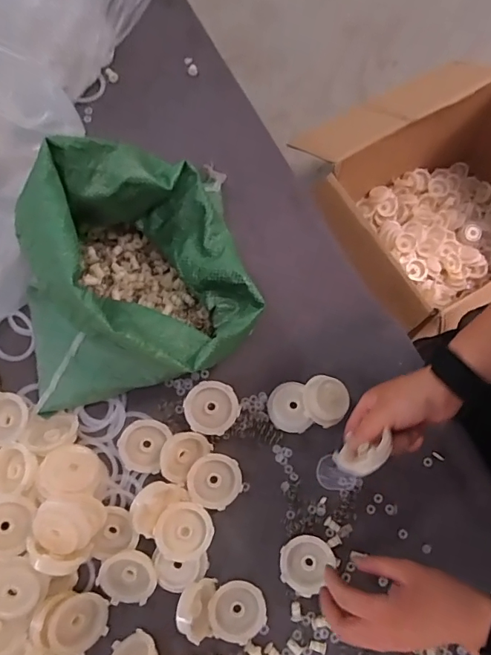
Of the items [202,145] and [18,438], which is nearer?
[18,438]

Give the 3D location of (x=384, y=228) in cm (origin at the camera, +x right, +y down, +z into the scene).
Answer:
(36.1, -24.8, 121.5)

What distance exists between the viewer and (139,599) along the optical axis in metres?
0.443

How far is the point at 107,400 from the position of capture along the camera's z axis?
503 millimetres

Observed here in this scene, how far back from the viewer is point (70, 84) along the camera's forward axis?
24.28 inches

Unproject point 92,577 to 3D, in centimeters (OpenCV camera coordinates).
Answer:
(-15.3, 25.3, 46.1)

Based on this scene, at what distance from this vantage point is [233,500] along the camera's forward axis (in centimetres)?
46.8

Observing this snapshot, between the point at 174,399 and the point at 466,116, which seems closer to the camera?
the point at 174,399

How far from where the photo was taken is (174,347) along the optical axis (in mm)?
429

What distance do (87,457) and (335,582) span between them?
25.8 centimetres

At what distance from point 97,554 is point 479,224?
1.216m

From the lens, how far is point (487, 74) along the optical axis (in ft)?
3.659

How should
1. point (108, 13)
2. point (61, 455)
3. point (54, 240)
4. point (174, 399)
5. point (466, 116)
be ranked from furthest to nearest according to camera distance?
point (466, 116), point (108, 13), point (174, 399), point (61, 455), point (54, 240)

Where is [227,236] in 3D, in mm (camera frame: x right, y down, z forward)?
(-16, -89, 491)

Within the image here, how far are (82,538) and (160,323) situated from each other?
0.695 ft

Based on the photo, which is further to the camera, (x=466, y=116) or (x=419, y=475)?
(x=466, y=116)

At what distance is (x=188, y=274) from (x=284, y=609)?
346mm

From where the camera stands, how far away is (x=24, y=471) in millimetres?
467

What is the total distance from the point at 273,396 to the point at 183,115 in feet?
1.277

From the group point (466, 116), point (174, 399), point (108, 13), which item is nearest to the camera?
point (174, 399)

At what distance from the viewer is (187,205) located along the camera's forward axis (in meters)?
0.495

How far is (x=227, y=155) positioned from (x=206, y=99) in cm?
9.1

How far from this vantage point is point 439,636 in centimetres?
35.4
